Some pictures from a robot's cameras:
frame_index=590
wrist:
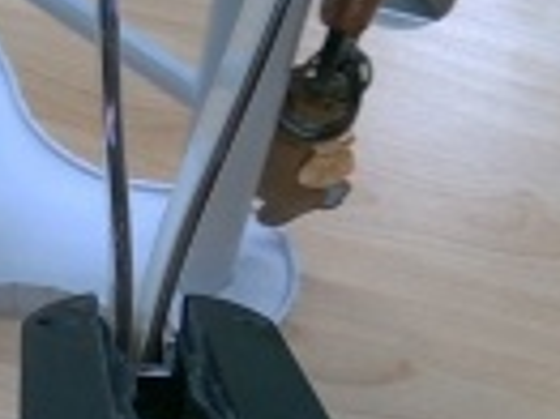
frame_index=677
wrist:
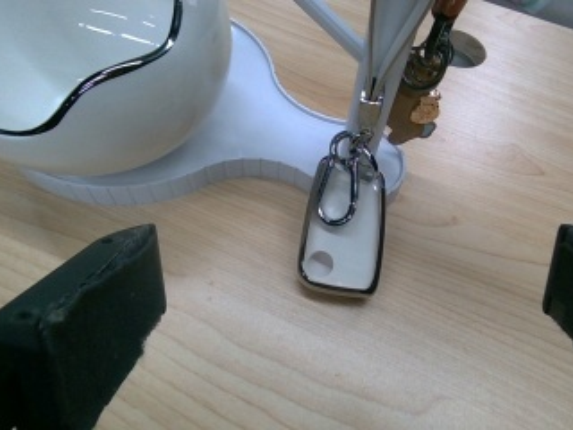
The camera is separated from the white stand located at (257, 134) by 0.229 m.
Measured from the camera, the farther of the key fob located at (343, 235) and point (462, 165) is point (462, 165).
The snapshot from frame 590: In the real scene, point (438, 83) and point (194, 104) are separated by 0.159 m, point to point.
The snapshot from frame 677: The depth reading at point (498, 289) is 0.195 m.
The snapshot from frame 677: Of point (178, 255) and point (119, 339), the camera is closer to point (119, 339).
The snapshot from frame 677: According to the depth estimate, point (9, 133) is 0.152 m from the camera.
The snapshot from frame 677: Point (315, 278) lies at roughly 0.184 m from the camera.
